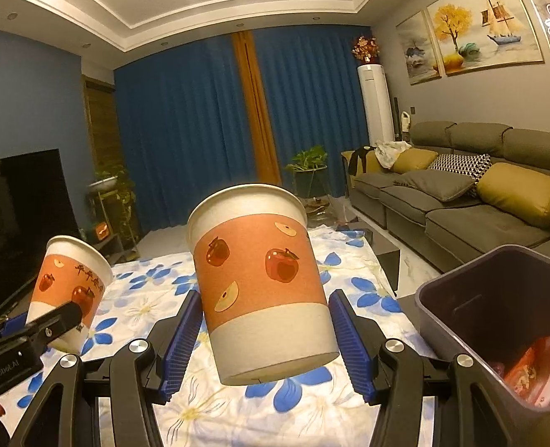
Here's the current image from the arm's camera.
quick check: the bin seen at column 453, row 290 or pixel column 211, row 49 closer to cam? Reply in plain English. Of the two, the bin seen at column 453, row 290 and pixel column 211, row 49, the one nearest the camera is the bin seen at column 453, row 290.
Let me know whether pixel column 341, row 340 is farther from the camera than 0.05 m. yes
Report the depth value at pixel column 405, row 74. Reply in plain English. Pixel column 405, row 74 has a depth from the camera of 2.46 m.
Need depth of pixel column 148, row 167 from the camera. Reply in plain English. The image puts pixel column 148, row 167 at a depth of 3.08 m.
